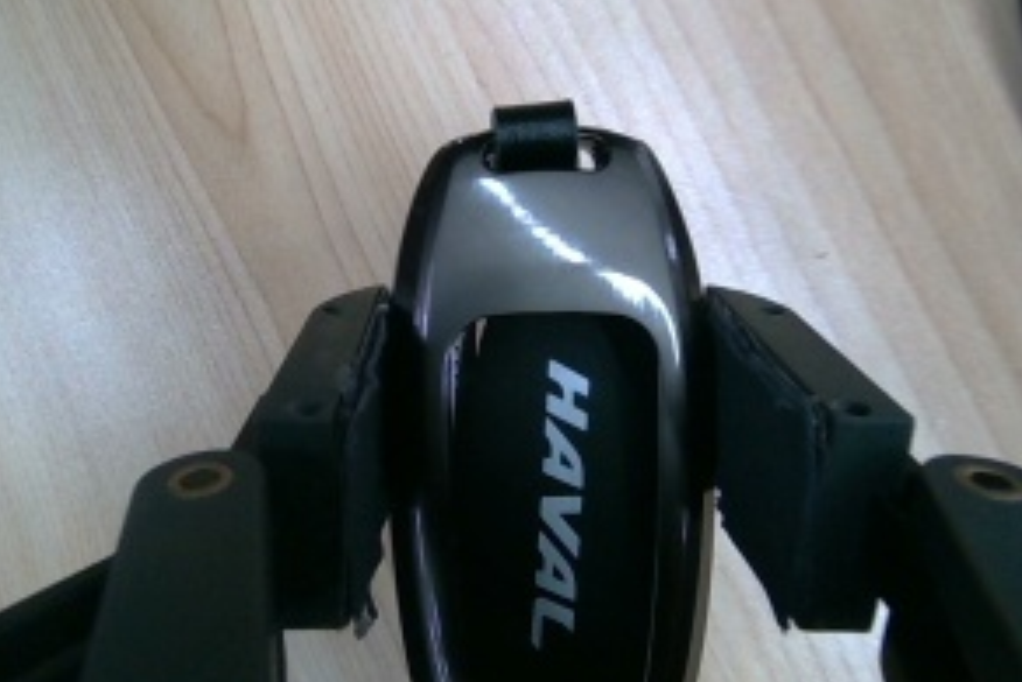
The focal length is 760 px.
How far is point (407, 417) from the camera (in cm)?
8.8
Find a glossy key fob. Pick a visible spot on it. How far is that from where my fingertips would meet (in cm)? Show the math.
Where the fingertips would meet: at (542, 348), depth ≈ 11.2 cm
Glossy key fob: at (551, 466), depth ≈ 8.4 cm
Ahead = object depth − fingertip depth = 8.4 − 11.2 = -2.8 cm
Right of the fingertips ≈ -0.1 cm
Down from the fingertips ≈ 1.2 cm
Total distance = √(ahead² + right² + down²) = √((-2.8)² + (-0.1)² + 1.2²) = 3.0 cm
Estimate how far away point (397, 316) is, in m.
0.090
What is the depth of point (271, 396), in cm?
7.4
